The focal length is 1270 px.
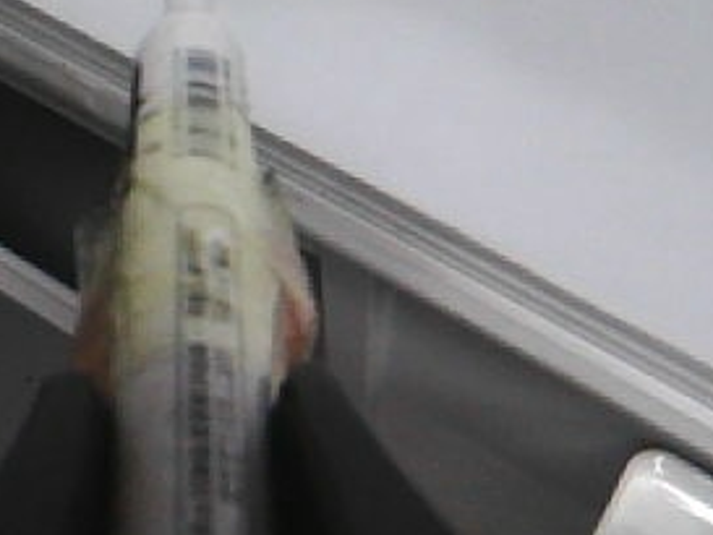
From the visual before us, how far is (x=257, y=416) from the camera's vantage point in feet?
0.362

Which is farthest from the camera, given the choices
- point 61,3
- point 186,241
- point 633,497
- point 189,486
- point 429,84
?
point 633,497

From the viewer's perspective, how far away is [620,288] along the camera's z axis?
0.929ft

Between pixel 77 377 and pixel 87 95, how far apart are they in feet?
0.715

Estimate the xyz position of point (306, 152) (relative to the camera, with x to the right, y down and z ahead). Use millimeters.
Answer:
(-12, -27, 304)

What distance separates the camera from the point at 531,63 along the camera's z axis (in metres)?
0.267

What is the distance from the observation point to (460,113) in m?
0.280

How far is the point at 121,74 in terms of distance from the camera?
0.315 meters

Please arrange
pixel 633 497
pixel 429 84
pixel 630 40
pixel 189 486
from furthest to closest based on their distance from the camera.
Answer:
pixel 633 497 > pixel 429 84 > pixel 630 40 > pixel 189 486

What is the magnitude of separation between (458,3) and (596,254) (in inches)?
2.40

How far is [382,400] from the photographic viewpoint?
0.517m

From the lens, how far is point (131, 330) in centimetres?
11.7

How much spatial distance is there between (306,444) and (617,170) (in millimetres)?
183

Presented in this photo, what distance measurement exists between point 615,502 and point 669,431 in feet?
0.442

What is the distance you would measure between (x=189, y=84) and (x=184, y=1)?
2.1 centimetres

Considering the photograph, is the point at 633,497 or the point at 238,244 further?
the point at 633,497

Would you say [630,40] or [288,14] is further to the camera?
[288,14]

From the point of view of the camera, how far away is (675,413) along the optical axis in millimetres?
288

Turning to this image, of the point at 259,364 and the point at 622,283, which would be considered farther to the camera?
the point at 622,283

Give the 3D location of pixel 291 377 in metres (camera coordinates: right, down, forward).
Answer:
(-0.006, 0.010, 0.114)

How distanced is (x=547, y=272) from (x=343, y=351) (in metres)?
0.203

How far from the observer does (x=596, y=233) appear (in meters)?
0.280

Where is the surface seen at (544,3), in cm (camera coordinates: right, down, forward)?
(3.8, -5.3, 26.0)
